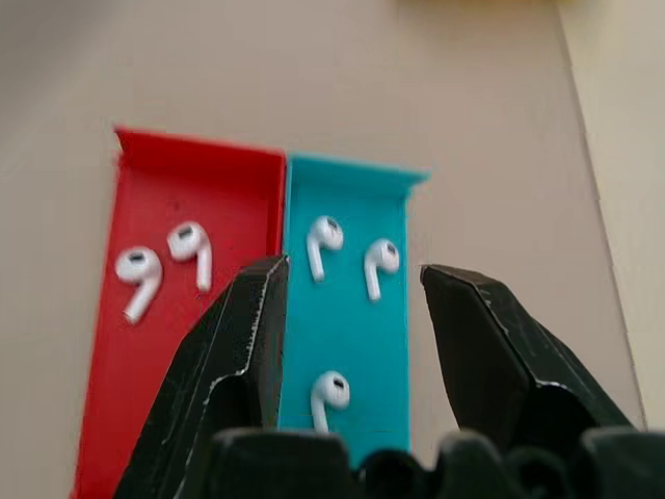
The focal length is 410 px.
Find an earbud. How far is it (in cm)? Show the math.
Location: (137, 264)
Opposite edges: (134, 248), (146, 308)
Size in pixels = sqrt((146 - 134)**2 + (308 - 248)**2) = 61 px
Real size ~ 2.7 cm
Distance = focal length * real size / size in pixels = 410 * 2.7 / 61 = 18.1 cm
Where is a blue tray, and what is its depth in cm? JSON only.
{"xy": [336, 306], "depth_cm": 20.1}
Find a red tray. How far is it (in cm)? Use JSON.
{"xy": [224, 187], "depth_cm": 19.8}
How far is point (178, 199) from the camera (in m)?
0.196
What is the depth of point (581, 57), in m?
0.303
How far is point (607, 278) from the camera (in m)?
0.267
